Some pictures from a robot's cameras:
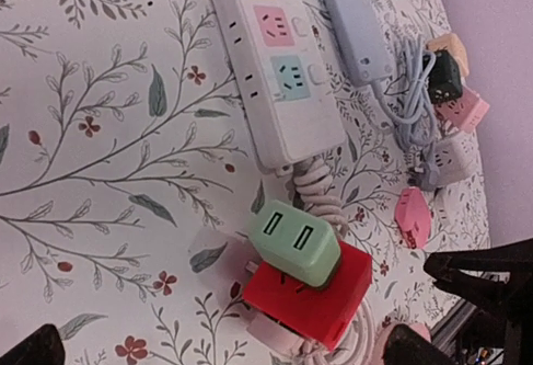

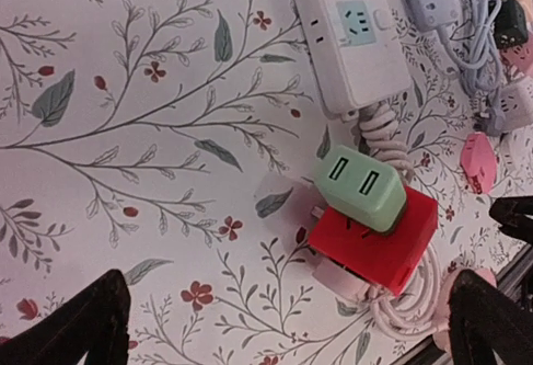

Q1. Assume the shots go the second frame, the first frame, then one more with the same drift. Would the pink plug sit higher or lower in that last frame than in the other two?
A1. lower

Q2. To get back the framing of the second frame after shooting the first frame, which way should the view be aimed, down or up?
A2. down

